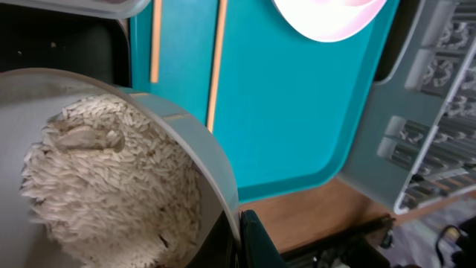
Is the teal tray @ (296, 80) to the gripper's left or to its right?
right
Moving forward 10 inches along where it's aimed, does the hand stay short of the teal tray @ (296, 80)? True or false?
false
